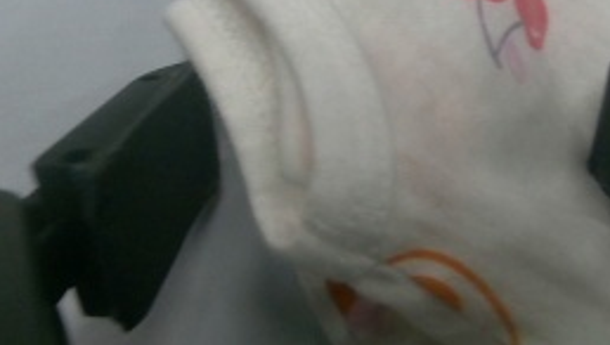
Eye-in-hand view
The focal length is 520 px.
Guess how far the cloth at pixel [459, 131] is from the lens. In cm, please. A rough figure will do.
7 cm
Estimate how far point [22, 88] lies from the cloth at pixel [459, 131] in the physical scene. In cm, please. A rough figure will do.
8 cm
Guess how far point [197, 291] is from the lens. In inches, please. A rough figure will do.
4 in
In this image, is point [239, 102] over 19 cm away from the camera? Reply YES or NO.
NO
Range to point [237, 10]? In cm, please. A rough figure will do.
8 cm
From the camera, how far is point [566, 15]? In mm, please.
92 mm
